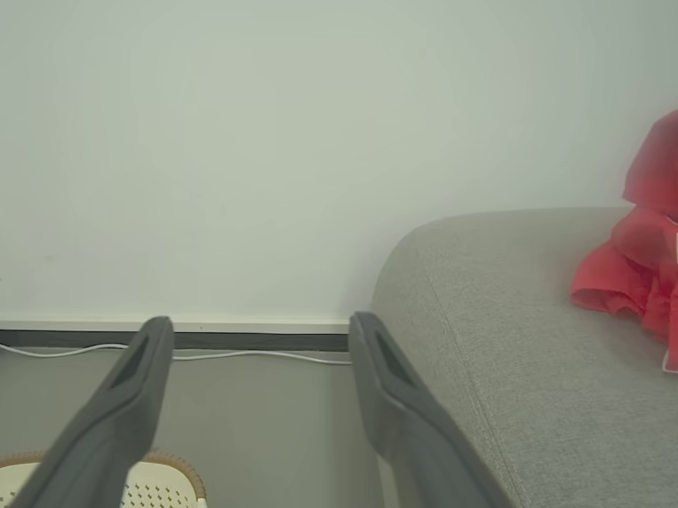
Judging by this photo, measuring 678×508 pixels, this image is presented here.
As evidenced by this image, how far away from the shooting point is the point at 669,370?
29.5 centimetres

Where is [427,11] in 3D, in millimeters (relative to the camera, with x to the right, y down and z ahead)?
(105, -295, 564)

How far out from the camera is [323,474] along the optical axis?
612mm

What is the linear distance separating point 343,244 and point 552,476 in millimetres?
506

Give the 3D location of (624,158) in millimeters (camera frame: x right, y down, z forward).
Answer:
(385, -131, 682)

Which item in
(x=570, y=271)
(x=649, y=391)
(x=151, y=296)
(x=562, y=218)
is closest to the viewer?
(x=649, y=391)

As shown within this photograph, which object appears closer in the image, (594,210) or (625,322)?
(625,322)

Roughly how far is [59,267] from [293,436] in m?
0.51

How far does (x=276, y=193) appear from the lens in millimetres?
677

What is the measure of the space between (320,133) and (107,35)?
0.32 meters

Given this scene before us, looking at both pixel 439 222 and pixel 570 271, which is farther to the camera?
pixel 439 222

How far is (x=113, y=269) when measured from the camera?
733mm

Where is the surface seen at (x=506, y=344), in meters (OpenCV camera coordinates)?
(0.118, 0.066, 0.349)

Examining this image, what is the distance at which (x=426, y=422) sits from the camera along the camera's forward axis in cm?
7.9

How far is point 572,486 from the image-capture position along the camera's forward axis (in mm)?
252

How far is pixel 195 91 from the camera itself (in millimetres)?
589

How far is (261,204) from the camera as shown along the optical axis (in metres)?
0.69

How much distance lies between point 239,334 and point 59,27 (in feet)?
1.89

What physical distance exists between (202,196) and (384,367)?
0.63 meters

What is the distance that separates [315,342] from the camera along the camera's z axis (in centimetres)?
83.5

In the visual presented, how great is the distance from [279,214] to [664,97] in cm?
52.9

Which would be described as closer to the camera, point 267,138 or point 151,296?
point 267,138

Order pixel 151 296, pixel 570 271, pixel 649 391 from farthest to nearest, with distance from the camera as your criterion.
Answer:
1. pixel 151 296
2. pixel 570 271
3. pixel 649 391
